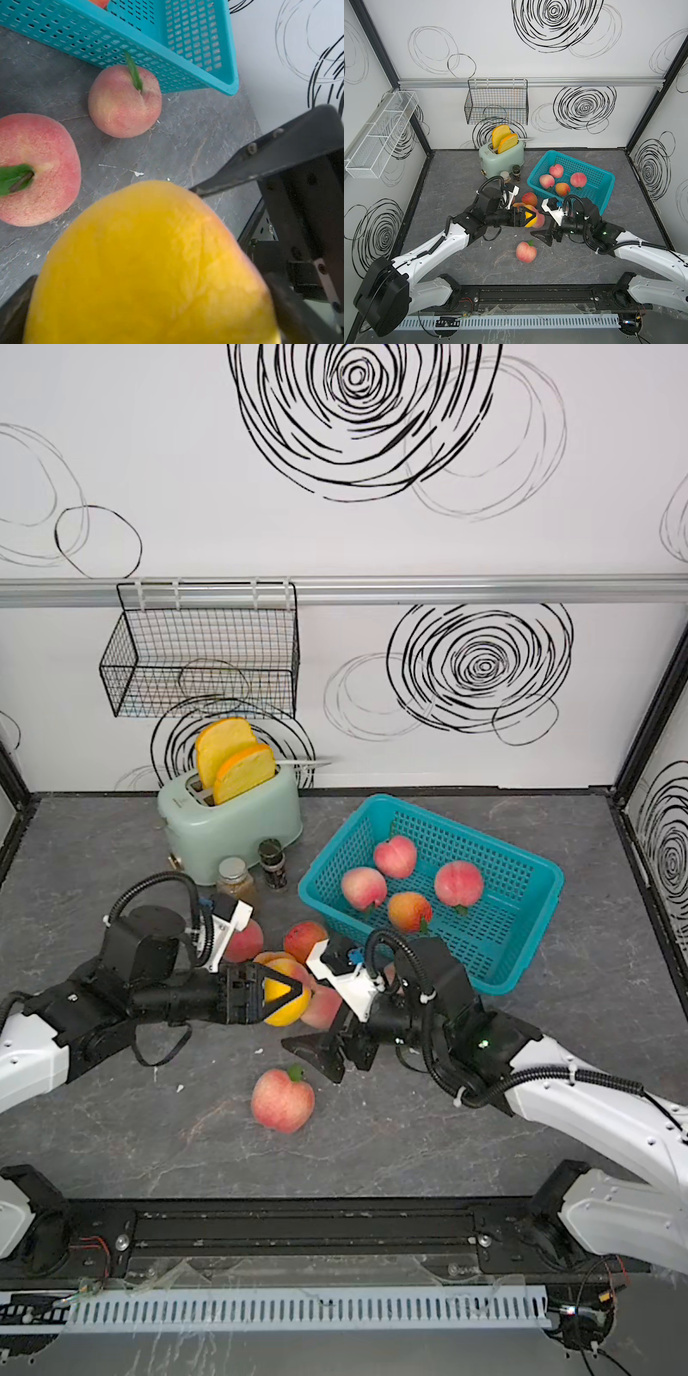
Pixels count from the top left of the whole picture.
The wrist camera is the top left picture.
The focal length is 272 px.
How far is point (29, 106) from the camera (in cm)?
26.1
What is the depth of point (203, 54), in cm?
39.2
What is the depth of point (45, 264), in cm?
7.6
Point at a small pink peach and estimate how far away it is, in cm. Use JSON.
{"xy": [124, 102], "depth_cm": 26.1}
